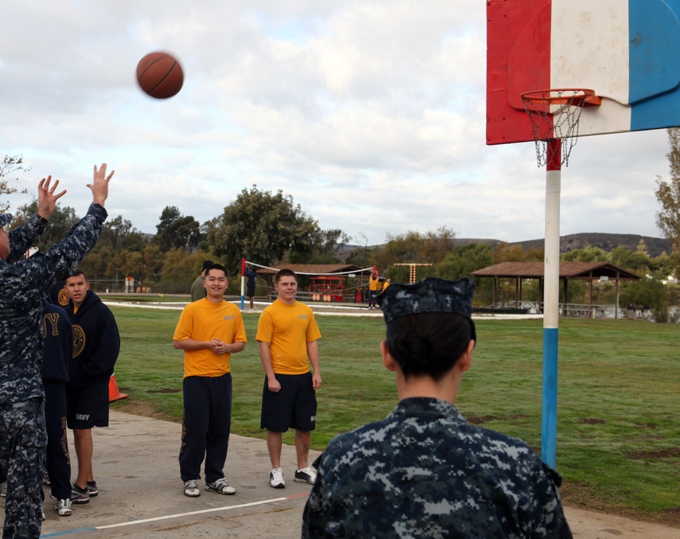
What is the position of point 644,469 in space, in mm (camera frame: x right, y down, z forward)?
(3098, 2036, 8381)

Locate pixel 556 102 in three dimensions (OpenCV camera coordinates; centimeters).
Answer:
(188, -145, 716)

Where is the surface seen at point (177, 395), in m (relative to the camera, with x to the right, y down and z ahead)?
(-2.65, 2.05, 13.19)

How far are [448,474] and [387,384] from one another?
1326cm

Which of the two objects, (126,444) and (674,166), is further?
(674,166)

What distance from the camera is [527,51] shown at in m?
7.33

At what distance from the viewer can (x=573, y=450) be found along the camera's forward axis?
30.5 feet

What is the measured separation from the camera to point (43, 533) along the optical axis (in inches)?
229

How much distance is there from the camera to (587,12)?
7166mm

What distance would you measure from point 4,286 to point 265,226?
71.4 m

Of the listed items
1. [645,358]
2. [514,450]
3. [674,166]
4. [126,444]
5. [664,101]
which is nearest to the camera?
[514,450]

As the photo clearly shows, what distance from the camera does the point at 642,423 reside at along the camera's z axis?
11215 millimetres

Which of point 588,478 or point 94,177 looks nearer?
point 94,177

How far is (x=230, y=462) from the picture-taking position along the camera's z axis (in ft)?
27.4

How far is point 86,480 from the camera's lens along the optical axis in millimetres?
6786

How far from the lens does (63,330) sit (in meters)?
6.54

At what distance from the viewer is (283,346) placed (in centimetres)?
755

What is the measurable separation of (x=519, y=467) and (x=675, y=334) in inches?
1335

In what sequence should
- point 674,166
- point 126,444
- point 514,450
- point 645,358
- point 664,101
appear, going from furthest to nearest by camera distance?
point 674,166, point 645,358, point 126,444, point 664,101, point 514,450

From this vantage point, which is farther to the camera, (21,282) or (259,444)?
(259,444)

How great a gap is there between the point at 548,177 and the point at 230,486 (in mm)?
3804

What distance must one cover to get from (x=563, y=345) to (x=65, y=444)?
70.6ft

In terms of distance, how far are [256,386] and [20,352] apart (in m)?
10.5
